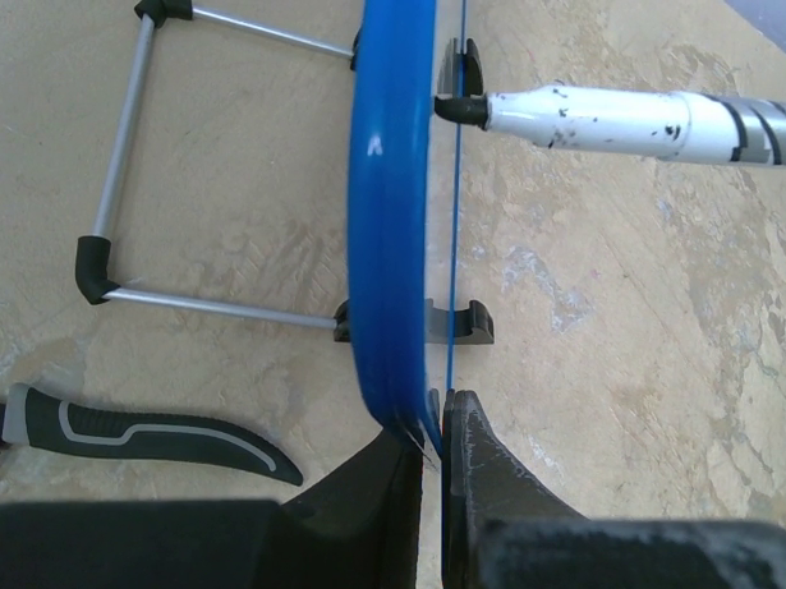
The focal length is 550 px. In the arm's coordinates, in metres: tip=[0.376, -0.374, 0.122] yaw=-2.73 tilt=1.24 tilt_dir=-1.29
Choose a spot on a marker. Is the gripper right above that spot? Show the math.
Marker: pixel (678, 127)
Where the gripper would land: (368, 448)
Gap right in the image: about 0.003 m
Gap up in the image: about 0.021 m
Image right, in the arm's axes = (cos(yaw), sin(yaw)) = (cos(-2.73), sin(-2.73)) = (-0.916, -0.400)
Image up, in the arm's axes = (-sin(yaw), cos(yaw)) = (0.400, -0.916)
Move = gap right * image right + gap up * image up = 0.003 * (-0.916, -0.400) + 0.021 * (0.400, -0.916) = (0.006, -0.020) m
New position = tip + move = (0.376, -0.374) + (0.006, -0.020) = (0.382, -0.394) m
Length of the move = sqrt(0.006^2 + (-0.020)^2) = 0.021 m
Lined up (within 0.02 m)? 0.021 >= 0.02, so no
